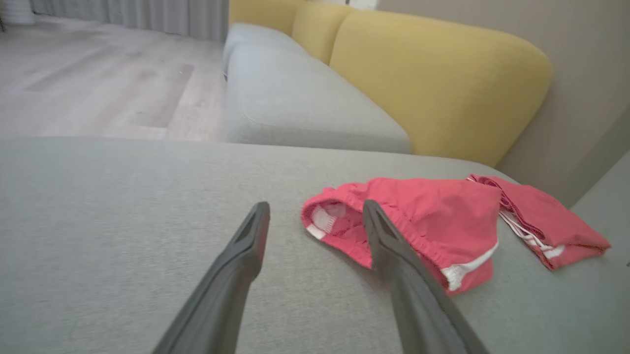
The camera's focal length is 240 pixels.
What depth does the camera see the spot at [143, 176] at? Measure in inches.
11.4 in, roughly.
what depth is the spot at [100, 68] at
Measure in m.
1.503 m from the camera.
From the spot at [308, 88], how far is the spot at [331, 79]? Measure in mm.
I get 261 mm.
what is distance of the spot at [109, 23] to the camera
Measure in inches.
It's roughly 103.6 in from the lens.
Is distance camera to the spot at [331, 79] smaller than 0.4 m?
Nope.
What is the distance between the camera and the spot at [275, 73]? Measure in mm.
Depth: 887 mm.
